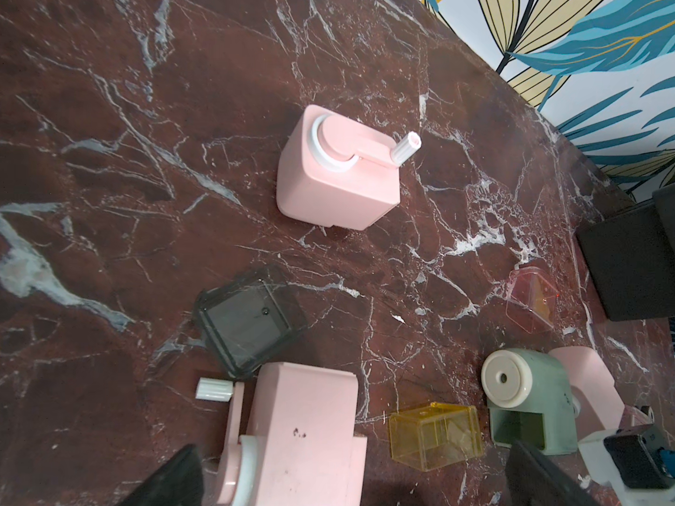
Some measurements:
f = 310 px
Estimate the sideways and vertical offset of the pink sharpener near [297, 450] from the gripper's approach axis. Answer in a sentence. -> To line the gripper up with the pink sharpener near [297, 450] in its own frame, it should move 3 cm to the left and 6 cm down.
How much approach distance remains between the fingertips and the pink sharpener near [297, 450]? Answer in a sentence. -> The forward distance from the fingertips along the approach axis to the pink sharpener near [297, 450] is 5 cm.
